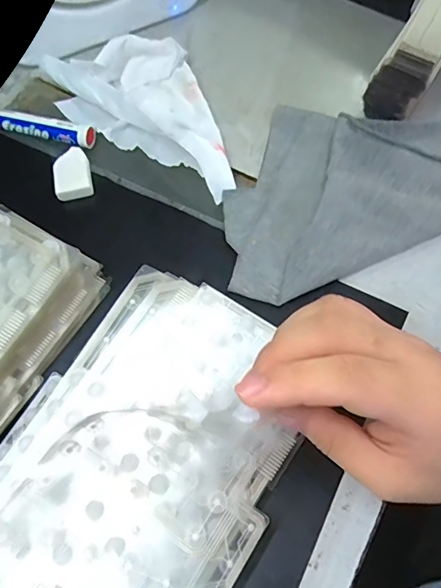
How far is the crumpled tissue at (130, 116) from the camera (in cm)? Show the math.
Endpoints: (40, 64), (233, 175)
Physical size ≈ 17.4 cm
Apparent size = √((233 - 40)² + (175 - 64)²) = 223 px
Focal length ≈ 460 px
Depth = focal length · physical size / apparent size = 460 · 17.4 / 223 = 35.9 cm
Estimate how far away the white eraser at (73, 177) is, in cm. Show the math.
Endpoints: (72, 146), (72, 200)
Physical size ≈ 4.0 cm
Apparent size = 200 - 146 = 54 px
Depth = focal length · physical size / apparent size = 460 · 4.0 / 54 = 34.1 cm
